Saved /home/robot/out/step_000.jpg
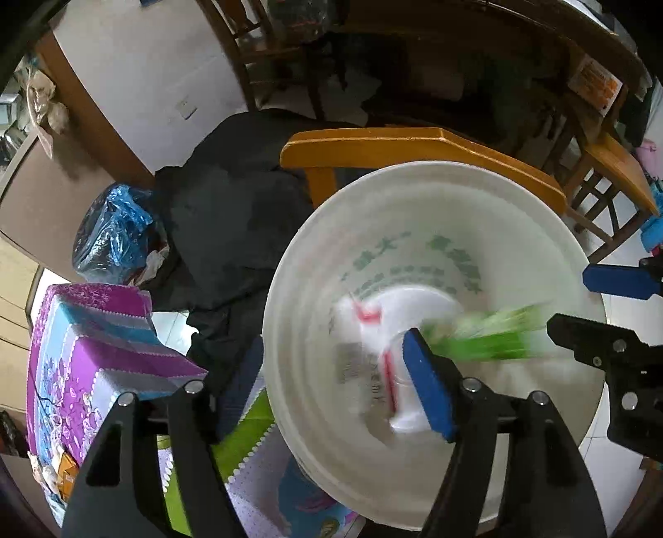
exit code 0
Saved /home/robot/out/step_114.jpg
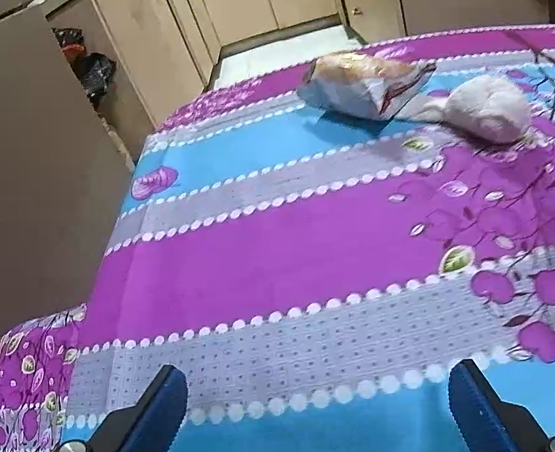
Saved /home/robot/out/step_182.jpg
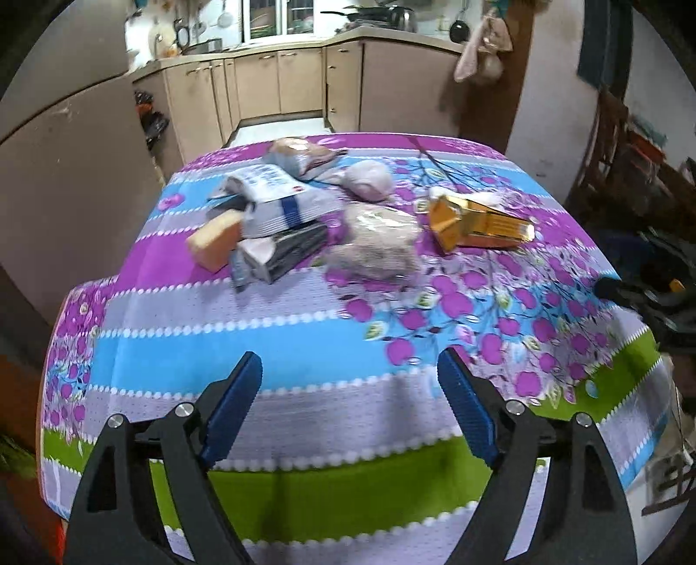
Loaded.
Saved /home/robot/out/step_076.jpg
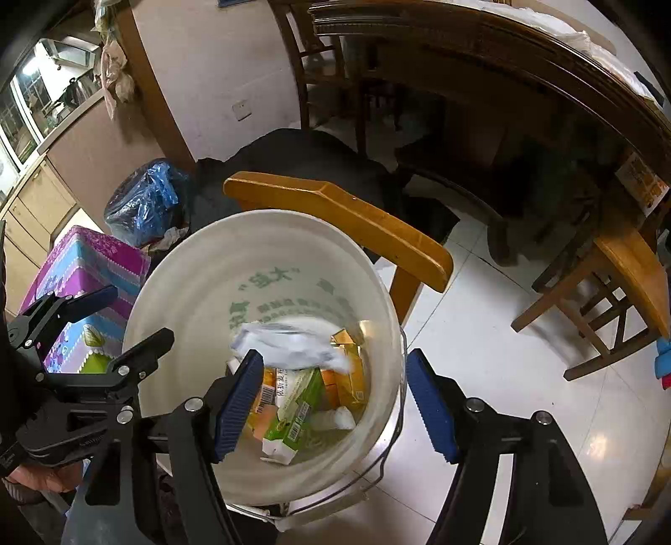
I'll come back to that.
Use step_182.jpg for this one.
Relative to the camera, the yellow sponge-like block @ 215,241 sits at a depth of 184 mm.
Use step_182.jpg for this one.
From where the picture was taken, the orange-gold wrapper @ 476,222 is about 203 mm away.
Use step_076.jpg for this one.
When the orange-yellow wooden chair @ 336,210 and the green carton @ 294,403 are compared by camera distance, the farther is the green carton.
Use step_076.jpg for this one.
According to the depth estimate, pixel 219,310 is 318 mm from the camera.
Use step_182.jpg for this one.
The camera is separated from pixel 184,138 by 914 mm.
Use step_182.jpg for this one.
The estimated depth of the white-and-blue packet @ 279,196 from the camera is 192 mm.
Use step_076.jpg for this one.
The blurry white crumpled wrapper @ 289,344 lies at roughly 351 mm from the camera.
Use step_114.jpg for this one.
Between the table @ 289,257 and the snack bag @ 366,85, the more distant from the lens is the snack bag.
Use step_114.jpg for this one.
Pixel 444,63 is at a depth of 309 mm.
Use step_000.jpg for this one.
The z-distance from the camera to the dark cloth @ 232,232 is 630 mm.
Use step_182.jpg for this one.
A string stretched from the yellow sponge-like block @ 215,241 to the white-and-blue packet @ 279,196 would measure 60 mm.
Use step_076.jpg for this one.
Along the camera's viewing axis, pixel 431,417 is 83 mm out.
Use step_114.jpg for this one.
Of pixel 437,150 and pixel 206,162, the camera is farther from pixel 206,162.
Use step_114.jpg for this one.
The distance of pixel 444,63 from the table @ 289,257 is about 244 mm.
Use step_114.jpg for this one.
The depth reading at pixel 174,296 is 203 mm.
